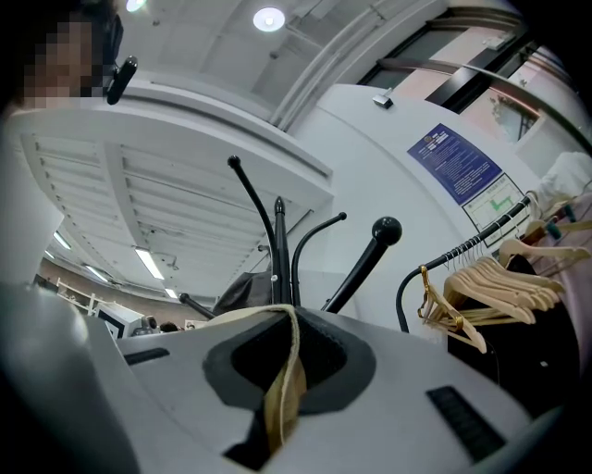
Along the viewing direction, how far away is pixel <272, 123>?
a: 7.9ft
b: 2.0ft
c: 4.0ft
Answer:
a
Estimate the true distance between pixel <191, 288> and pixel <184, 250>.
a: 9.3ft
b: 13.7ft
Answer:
a
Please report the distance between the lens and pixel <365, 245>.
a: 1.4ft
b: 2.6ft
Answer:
b
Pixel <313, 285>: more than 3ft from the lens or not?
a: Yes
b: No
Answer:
b
